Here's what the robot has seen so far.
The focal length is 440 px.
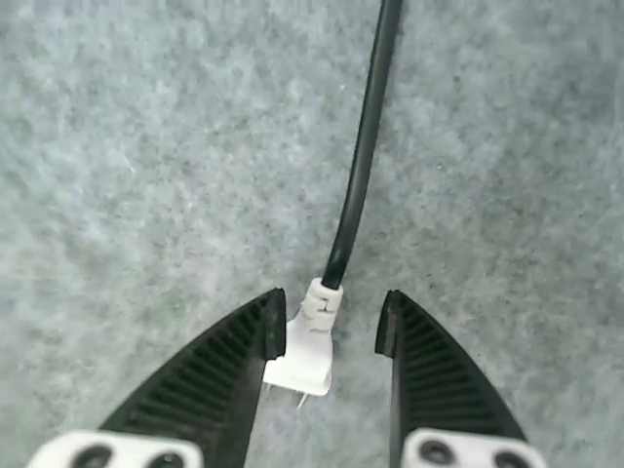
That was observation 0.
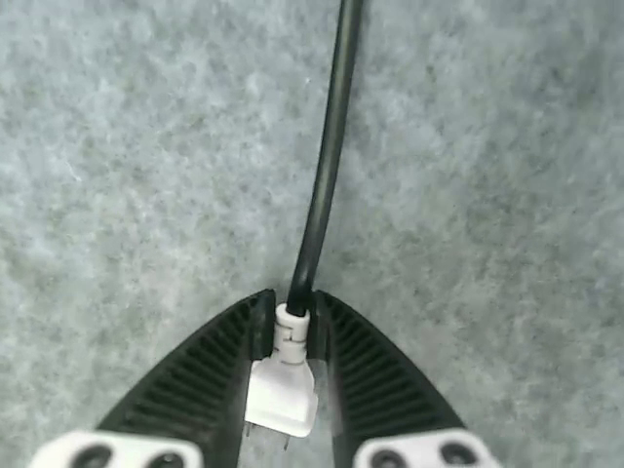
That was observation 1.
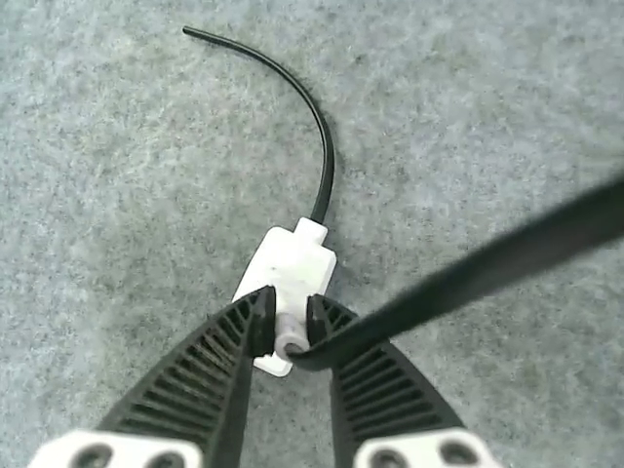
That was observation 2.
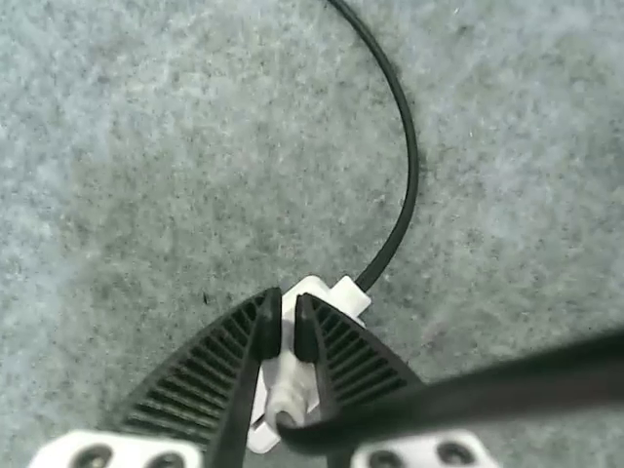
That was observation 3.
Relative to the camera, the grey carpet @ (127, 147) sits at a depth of 15 centimeters.
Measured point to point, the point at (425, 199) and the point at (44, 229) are 13 centimeters apart.
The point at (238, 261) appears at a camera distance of 15 centimeters.
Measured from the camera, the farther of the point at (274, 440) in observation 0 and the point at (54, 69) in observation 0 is the point at (274, 440) in observation 0.
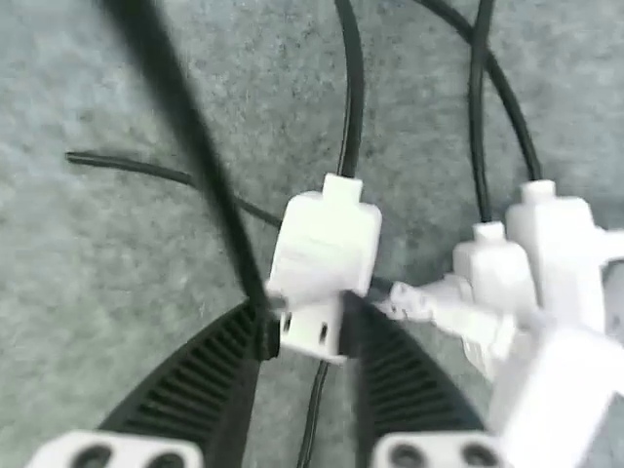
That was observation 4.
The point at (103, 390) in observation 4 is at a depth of 17 centimeters.
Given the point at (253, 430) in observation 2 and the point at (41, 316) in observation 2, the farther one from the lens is the point at (41, 316) in observation 2.
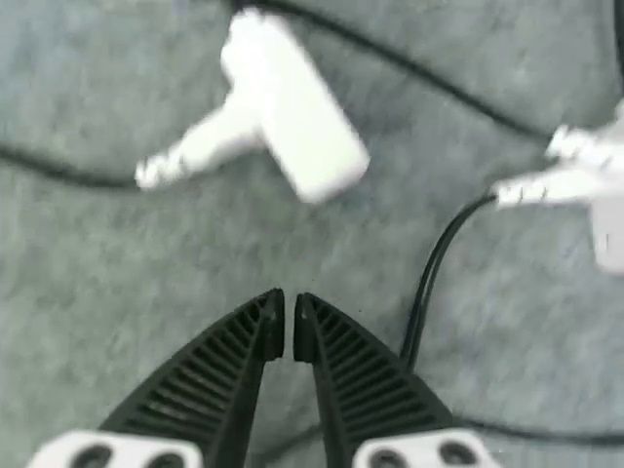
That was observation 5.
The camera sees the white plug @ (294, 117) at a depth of 11 centimeters.
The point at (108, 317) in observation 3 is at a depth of 15 centimeters.
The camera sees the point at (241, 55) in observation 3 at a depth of 15 centimeters.
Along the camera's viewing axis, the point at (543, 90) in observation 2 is 16 centimeters out.
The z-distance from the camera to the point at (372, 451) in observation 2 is 8 centimeters.
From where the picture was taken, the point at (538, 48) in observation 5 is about 16 centimeters away.
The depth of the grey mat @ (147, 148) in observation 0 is 13 centimeters.
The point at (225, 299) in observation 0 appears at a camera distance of 14 centimeters.
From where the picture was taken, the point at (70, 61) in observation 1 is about 11 centimeters away.
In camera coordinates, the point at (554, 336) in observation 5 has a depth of 15 centimeters.
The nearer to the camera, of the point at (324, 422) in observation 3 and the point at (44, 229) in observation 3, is the point at (324, 422) in observation 3.
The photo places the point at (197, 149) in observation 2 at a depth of 19 centimeters.
